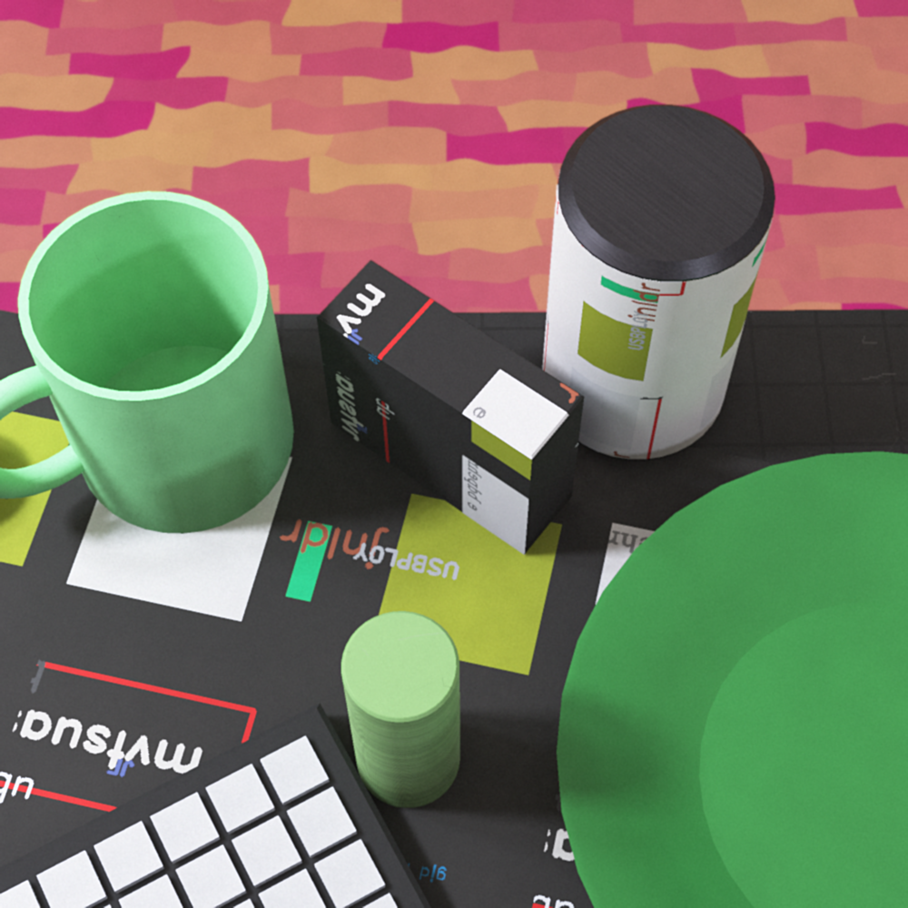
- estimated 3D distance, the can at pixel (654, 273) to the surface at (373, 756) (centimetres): 17
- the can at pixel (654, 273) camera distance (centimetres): 51
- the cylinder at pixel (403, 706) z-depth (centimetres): 48
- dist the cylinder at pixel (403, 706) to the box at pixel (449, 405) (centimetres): 11
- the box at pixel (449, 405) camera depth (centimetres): 54
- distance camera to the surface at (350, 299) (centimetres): 56
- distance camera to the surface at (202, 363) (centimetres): 63
